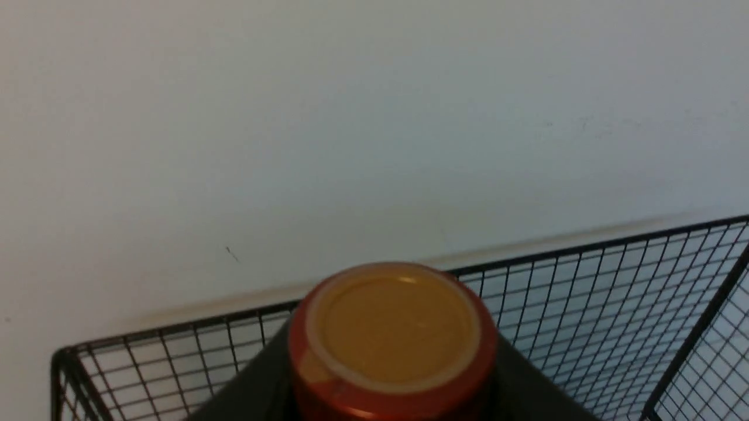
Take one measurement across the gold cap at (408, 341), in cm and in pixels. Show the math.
True size ≈ 3.4 cm
Endpoints: (288, 341), (497, 341)
Size in the image = 497 − 288 = 209 px
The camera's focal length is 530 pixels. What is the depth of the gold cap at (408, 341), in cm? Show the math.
Distance from the camera = focal length × true size ÷ size in the image = 530 × 3.4 ÷ 209 = 8.6 cm
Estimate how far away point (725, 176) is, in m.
0.352
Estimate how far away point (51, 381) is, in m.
0.205
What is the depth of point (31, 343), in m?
0.264
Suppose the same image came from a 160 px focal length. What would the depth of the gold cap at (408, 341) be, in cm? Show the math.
Distance from the camera = focal length × true size ÷ size in the image = 160 × 3.4 ÷ 209 = 2.6 cm
